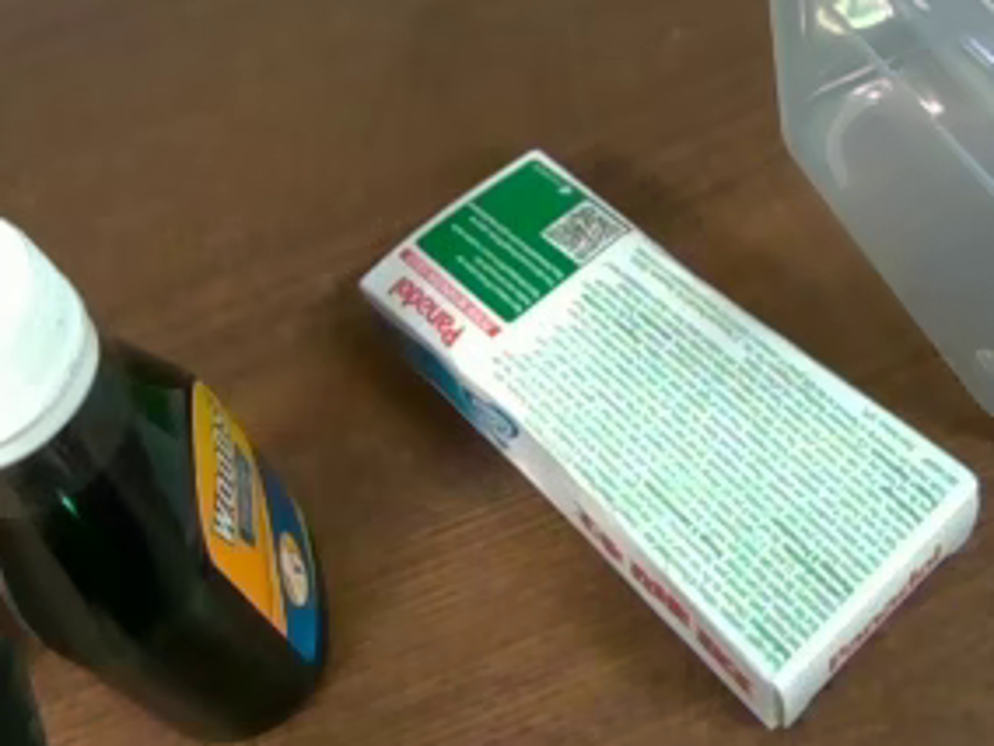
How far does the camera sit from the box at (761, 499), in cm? Approximately 19.8 cm.
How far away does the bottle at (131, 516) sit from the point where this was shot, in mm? It's about 161 mm away.
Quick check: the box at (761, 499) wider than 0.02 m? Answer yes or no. Yes
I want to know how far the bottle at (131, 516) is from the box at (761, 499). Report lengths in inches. Estimated: 4.0 in.
